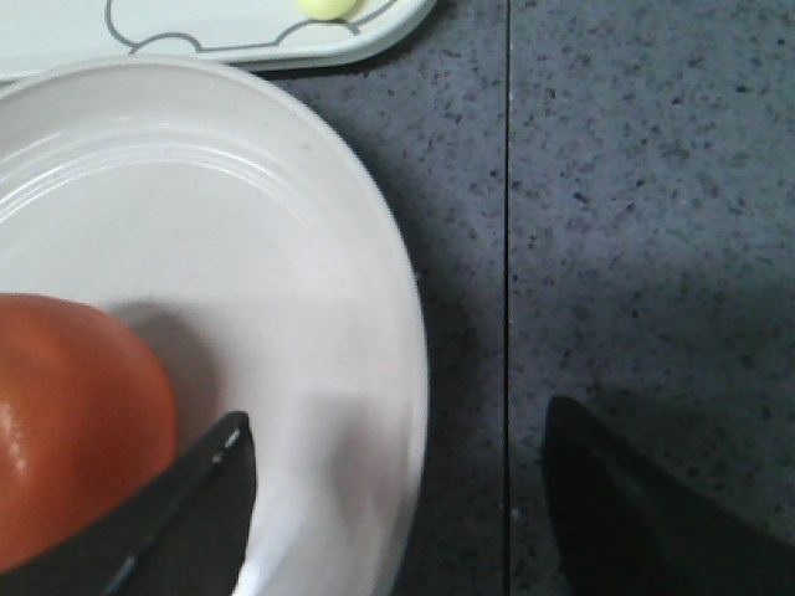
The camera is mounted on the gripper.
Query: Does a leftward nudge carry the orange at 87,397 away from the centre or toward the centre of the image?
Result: away from the centre
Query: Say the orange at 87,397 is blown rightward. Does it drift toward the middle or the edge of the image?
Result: the middle
